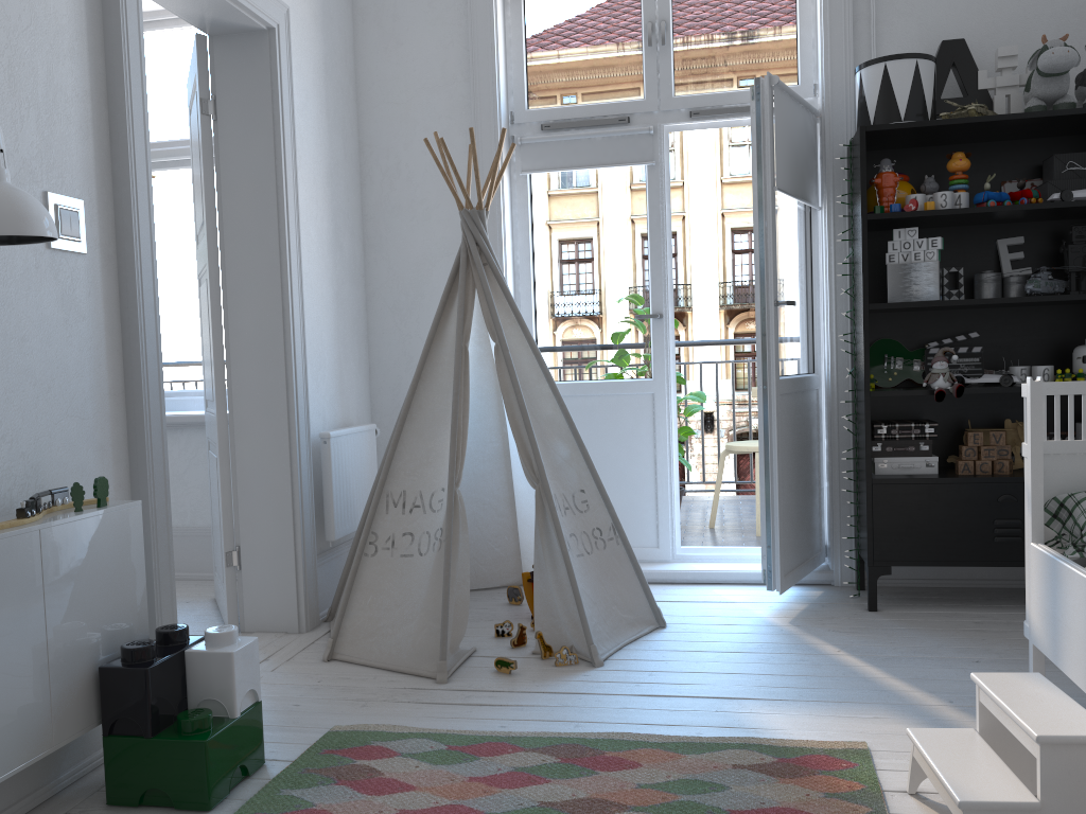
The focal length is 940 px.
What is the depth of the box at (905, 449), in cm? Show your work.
Opposite edges: (871, 448), (932, 447)
True size ≈ 22.0 cm
Apparent size = √((932 − 871)² + (448 − 447)²) = 61 px
Depth = focal length × true size ÷ apparent size = 940 × 22.0 ÷ 61 = 339.0 cm
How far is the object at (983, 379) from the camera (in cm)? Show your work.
Opposite edges: (957, 379), (1019, 379)
True size ≈ 21.6 cm
Apparent size = 1019 − 957 = 62 px
Depth = focal length × true size ÷ apparent size = 940 × 21.6 ÷ 62 = 327.5 cm
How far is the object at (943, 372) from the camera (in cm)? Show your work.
Opposite edges: (942, 347), (941, 401)
True size ≈ 18.4 cm
Apparent size = √((942 − 941)² + (401 − 347)²) = 54 px
Depth = focal length × true size ÷ apparent size = 940 × 18.4 ÷ 54 = 320.3 cm
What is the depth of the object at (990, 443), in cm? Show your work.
Opposite edges: (946, 459), (1025, 459)
True size ≈ 28.3 cm
Apparent size = 1025 − 946 = 79 px
Depth = focal length × true size ÷ apparent size = 940 × 28.3 ÷ 79 = 336.7 cm
